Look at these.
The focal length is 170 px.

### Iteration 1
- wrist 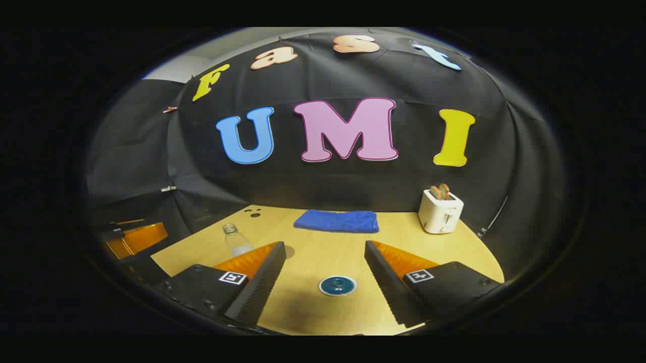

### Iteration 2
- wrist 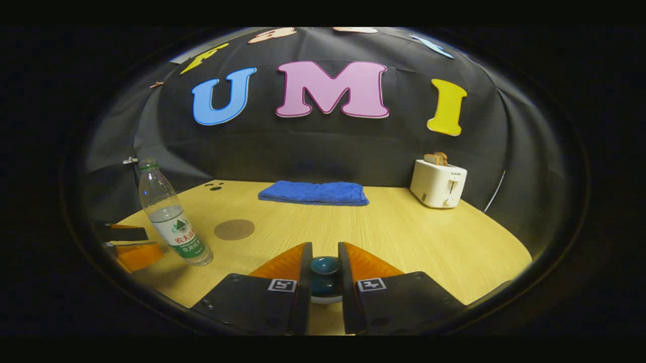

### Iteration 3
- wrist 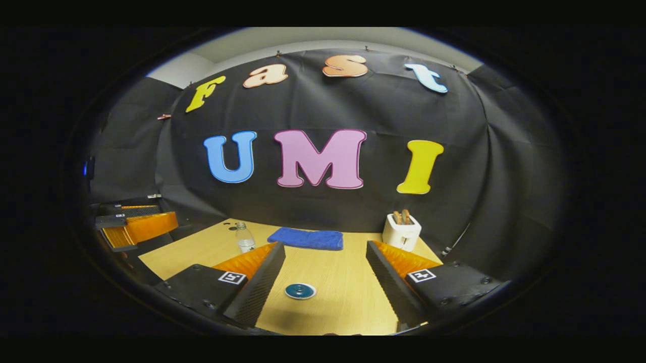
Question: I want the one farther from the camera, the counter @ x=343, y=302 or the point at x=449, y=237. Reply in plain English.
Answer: The point at x=449, y=237, by depth.

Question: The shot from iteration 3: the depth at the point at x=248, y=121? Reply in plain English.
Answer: The camera is 0.713m from the point at x=248, y=121.

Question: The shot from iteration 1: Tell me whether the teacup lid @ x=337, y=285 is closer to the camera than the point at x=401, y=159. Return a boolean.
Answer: True

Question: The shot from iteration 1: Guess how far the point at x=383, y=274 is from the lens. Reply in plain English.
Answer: The point at x=383, y=274 sits about 0.097m away.

